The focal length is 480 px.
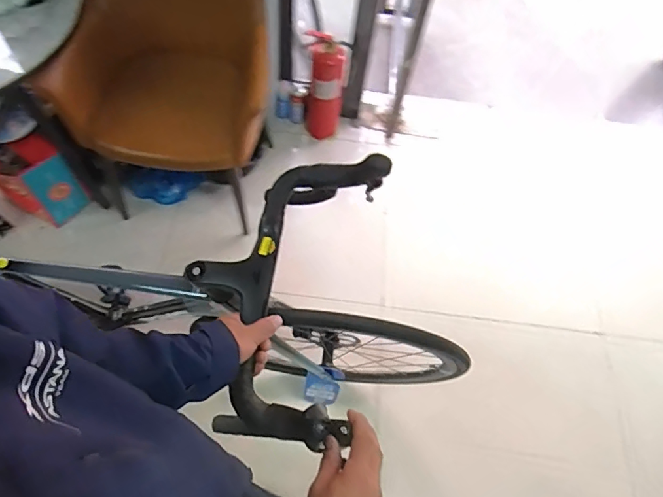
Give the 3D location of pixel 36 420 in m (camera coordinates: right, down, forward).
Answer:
(-0.181, 0.106, 0.292)

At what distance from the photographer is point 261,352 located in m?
0.672

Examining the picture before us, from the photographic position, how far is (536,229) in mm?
1808

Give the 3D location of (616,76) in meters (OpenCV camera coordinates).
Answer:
(1.272, -0.766, 2.143)

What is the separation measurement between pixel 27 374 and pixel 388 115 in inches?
71.15

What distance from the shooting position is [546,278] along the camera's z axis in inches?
68.53

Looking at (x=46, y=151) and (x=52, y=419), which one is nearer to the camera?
(x=52, y=419)

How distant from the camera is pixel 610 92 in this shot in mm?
2114

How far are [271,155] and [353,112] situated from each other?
0.380 metres

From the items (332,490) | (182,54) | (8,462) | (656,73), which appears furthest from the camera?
(656,73)

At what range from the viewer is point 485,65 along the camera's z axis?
222.5 centimetres

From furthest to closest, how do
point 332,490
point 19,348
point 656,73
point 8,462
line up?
point 656,73 > point 332,490 > point 19,348 > point 8,462

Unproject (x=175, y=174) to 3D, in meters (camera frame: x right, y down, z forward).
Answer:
(-0.552, -0.260, 1.678)

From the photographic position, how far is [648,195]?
6.266 feet

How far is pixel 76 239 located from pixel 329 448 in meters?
1.435

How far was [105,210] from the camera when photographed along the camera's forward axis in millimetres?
1694

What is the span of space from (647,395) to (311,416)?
1454 millimetres

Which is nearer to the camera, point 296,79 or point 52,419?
point 52,419

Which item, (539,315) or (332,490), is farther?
(539,315)

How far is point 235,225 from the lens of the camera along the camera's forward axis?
175.8 cm

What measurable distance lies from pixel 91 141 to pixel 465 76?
1.578 metres

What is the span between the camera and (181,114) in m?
1.374

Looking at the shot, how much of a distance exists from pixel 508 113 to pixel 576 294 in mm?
814
